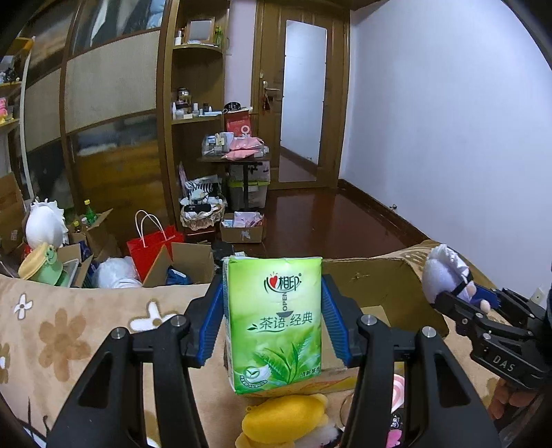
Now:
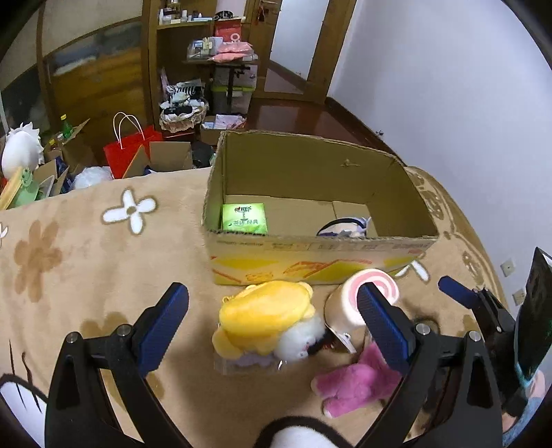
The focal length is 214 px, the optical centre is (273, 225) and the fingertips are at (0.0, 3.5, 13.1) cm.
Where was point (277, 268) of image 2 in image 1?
[294, 387]
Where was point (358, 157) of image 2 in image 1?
[367, 268]
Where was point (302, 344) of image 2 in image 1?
[316, 446]
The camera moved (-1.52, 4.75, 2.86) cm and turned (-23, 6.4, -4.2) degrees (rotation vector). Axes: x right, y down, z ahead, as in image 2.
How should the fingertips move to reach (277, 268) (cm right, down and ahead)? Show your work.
Same point in image 1: (294, 387)
Lens distortion: too large to triangulate
Depth by eye ≈ 19.9 cm
Right of the camera = (x - centre x) · depth / focal length = (277 - 273) · 19.9 / 214 = 0.4 cm
Down from the camera = (y - centre y) · depth / focal length = (268 - 225) · 19.9 / 214 = 4.0 cm
From the fingertips = (right, down, depth) - fingertips = (0.4, 4.0, 19.9) - (0.0, 3.5, 13.1) = (0.4, 0.5, 6.8) cm
Would closing now pinch that exact spot? no
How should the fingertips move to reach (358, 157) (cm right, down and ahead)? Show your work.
Same point in image 1: (367, 268)
Lens distortion: too large to triangulate
Depth by eye ≈ 26.6 cm
Right of the camera ≈ 11.7 cm
Down from the camera ≈ -9.4 cm
From the fingertips = (right, down, depth) - fingertips = (11.7, -9.4, 26.6) - (0.0, 3.5, 13.1) = (11.7, -12.9, 13.5) cm
Would closing now pinch that exact spot? no
